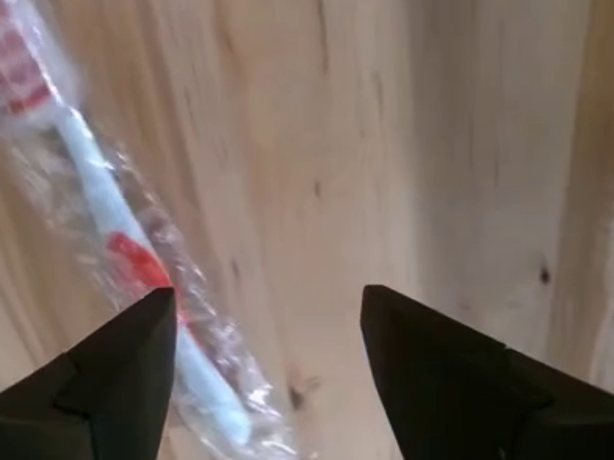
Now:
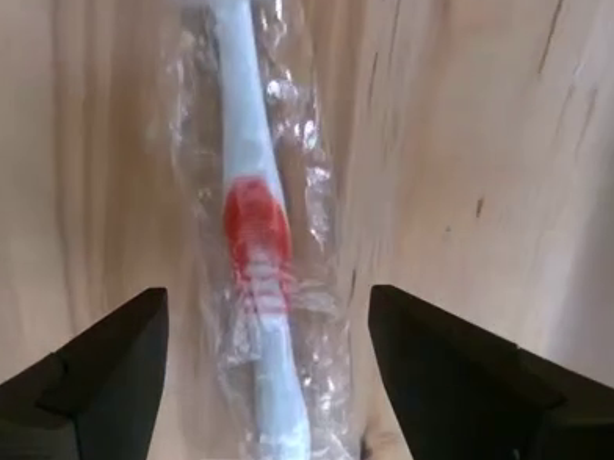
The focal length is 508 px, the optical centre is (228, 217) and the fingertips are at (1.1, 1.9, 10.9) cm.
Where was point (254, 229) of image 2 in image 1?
[137, 268]
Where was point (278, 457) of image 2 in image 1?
[213, 423]
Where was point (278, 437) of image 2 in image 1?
[205, 406]
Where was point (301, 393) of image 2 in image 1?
[216, 368]
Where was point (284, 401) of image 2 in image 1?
[201, 377]
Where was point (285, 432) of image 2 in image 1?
[212, 402]
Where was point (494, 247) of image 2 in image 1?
[341, 216]
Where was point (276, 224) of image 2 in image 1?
[150, 264]
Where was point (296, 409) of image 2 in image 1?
[217, 383]
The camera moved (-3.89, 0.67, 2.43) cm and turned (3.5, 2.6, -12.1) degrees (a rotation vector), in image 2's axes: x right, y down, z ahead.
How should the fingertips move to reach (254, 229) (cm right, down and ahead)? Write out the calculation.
Match in image 1: (137, 268)
Lens distortion: small
Corrected for the turn = (137, 268) rotated by (-3.5, -2.6, 12.1) degrees = (100, 277)
Parallax in x = 100 - 254 = -154 px
Pixels from centre = 100 - 228 = -128 px
Depth = (focal length * move right - pixels from centre * move ahead) / parallax = (508 * (-3.89) - (-128) * 2.43) / (-154) = (-1976.12 - (-311.04)) / (-154) = -1665.08 / (-154) = 10.8 cm
Right of the camera = (x - centre x) * depth / focal length = (254 - 228) * 10.8 / 508 = 0.6 cm
Down from the camera = (y - centre y) * depth / focal length = (229 - 217) * 10.8 / 508 = 0.3 cm
Offset = (right, down, depth) - fingertips = (0.6, 0.3, 10.8) - (1.1, 1.9, 10.9) = (-0.5, -1.6, -0.1) cm
Between the fingers? maybe
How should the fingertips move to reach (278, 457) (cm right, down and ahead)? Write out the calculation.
Match in image 1: (213, 423)
Lens distortion: small
Corrected for the turn = (213, 423) rotated by (-3.5, -2.6, 12.1) degrees = (142, 450)
Parallax in x = 142 - 278 = -136 px
Pixels from centre = 142 - 228 = -86 px
Depth = (focal length * move right - pixels from centre * move ahead) / parallax = (508 * (-3.89) - (-86) * 2.43) / (-136) = (-1976.12 - (-208.98)) / (-136) = -1767.14 / (-136) = 13.0 cm
Right of the camera = (x - centre x) * depth / focal length = (278 - 228) * 13.0 / 508 = 1.3 cm
Down from the camera = (y - centre y) * depth / focal length = (457 - 217) * 13.0 / 508 = 6.1 cm
Offset = (right, down, depth) - fingertips = (1.3, 6.1, 13.0) - (1.1, 1.9, 10.9) = (0.2, 4.2, 2.1) cm
Between the fingers? no
